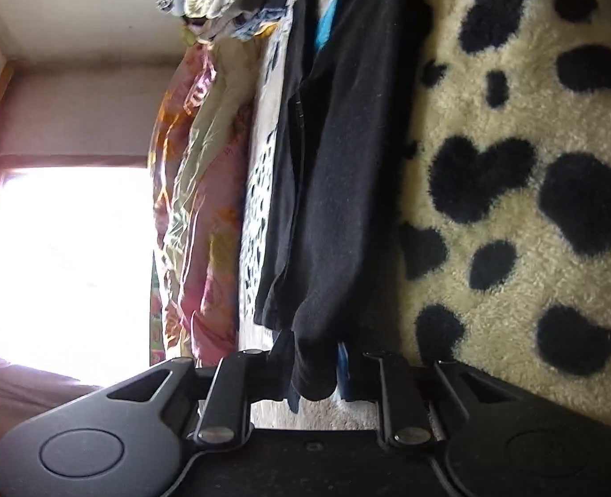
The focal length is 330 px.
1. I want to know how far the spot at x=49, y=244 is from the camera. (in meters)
It's roughly 1.615 meters from the lens.
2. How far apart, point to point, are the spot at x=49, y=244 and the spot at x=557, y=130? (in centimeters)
Best guess: 228.4 centimeters.
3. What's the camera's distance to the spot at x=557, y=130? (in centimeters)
Estimated at 6.1 centimeters.
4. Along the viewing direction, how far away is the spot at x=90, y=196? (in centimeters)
It's roughly 172.1 centimeters from the lens.
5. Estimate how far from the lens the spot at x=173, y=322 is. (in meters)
I'd say 1.227 meters.
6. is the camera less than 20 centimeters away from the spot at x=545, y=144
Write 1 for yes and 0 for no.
1
